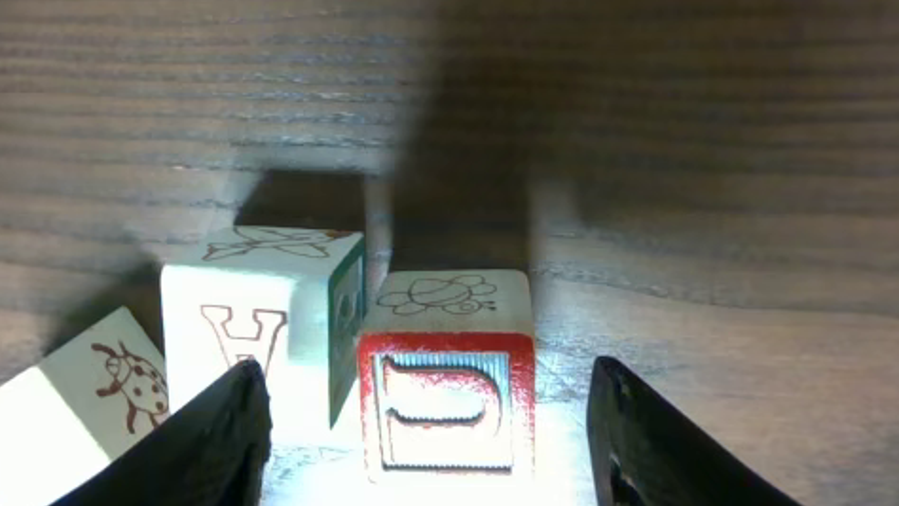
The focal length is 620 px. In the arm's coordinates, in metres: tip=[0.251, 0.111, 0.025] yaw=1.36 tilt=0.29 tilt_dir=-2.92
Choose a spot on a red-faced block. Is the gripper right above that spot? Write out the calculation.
Red-faced block: at (444, 402)
Where the gripper would land: (424, 390)
Gap right in the image ≈ 0.004 m
Gap up in the image ≈ -0.002 m
Image right, in the arm's axes = (cos(yaw), sin(yaw)) = (cos(1.36), sin(1.36)) = (0.209, 0.978)
Image up, in the arm's axes = (-sin(yaw), cos(yaw)) = (-0.978, 0.209)
Move = gap right × image right + gap up × image up = 0.004 × (0.209, 0.978) + (-0.002) × (-0.978, 0.209) = (0.003, 0.003) m
Goal = tip + move = (0.251, 0.111) + (0.003, 0.003) = (0.254, 0.114) m
Length of the move = √(0.003² + 0.003²) = 0.004 m
Lined up (within 0.02 m)? 0.004 < 0.02, so yes
